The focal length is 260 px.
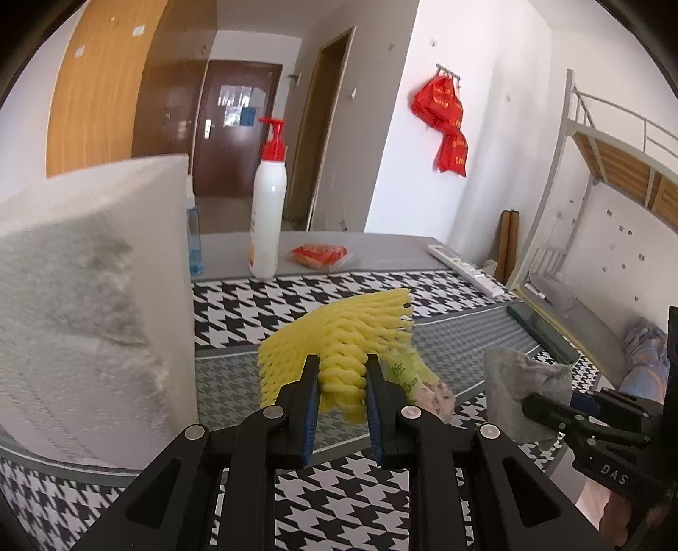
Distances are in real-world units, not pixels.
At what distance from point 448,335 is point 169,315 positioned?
293 mm

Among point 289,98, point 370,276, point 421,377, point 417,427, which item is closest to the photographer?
point 417,427

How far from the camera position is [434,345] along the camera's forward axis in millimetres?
280

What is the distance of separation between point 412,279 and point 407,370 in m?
0.24

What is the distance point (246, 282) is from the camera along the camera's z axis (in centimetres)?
31.3

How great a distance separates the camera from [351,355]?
0.354 feet

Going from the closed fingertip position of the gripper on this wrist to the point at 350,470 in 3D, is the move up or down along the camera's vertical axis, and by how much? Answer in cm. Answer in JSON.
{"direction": "down", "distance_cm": 8.5}

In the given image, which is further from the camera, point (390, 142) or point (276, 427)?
point (390, 142)

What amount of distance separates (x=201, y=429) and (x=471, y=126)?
6.190 feet

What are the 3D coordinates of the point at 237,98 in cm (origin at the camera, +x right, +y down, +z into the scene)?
(-136.7, -259.9, 252.5)

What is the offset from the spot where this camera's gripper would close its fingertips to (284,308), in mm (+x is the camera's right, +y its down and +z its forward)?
(-62, -20, 155)

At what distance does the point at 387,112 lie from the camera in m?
1.12

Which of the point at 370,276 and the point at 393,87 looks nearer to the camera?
the point at 370,276

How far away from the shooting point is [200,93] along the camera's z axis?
2.24 meters

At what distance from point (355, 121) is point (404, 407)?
1.76m

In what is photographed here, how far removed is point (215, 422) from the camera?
15.6 cm

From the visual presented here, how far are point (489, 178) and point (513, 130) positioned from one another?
50.9cm

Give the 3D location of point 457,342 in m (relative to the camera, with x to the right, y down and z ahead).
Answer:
(0.142, 0.058, 0.293)

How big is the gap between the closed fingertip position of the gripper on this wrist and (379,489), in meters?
0.10

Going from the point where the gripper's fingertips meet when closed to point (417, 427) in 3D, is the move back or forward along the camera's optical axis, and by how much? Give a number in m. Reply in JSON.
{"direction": "back", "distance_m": 0.060}

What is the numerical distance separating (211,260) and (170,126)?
2.79 m

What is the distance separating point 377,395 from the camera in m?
0.09

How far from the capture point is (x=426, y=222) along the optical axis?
1.59 meters

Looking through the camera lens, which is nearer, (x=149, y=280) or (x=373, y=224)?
(x=149, y=280)

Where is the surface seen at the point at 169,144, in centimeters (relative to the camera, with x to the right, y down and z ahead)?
(-188.6, -166.1, 205.6)

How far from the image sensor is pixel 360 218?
1467 millimetres

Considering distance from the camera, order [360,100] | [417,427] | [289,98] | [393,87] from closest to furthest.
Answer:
1. [417,427]
2. [393,87]
3. [360,100]
4. [289,98]
